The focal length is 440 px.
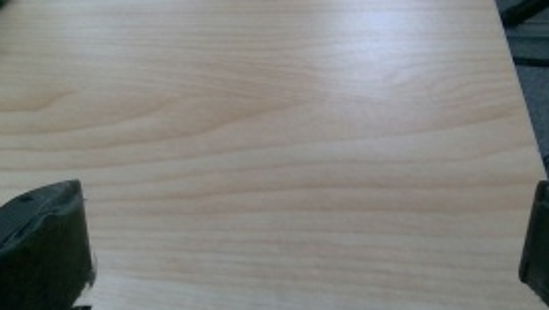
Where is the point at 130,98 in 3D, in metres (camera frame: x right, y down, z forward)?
(-0.065, -0.025, 0.198)

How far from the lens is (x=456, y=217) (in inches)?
5.87

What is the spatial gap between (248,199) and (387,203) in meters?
0.049

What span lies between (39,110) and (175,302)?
117 mm

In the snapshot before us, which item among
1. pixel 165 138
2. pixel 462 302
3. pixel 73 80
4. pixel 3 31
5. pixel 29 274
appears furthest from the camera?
pixel 3 31

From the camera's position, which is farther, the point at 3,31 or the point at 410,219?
the point at 3,31

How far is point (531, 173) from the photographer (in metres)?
0.159

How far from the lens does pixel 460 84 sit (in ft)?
0.628

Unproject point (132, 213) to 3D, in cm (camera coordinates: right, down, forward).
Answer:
(-5.1, 2.1, 15.8)

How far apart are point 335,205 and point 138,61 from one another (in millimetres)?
124

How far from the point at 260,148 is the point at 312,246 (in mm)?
47

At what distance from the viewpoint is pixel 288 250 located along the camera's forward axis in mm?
145

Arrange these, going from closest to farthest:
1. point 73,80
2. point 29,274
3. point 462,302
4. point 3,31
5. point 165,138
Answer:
1. point 29,274
2. point 462,302
3. point 165,138
4. point 73,80
5. point 3,31

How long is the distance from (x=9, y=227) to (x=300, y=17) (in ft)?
0.626

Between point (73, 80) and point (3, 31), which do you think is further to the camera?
point (3, 31)

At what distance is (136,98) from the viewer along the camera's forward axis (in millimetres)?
198

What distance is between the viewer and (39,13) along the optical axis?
250mm

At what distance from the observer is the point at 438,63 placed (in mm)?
201

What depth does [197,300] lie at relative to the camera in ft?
0.444

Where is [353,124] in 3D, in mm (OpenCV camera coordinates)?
(32, -12, 180)

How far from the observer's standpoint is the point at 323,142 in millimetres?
174

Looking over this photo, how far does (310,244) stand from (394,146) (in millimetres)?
53

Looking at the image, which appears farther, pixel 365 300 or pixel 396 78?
pixel 396 78
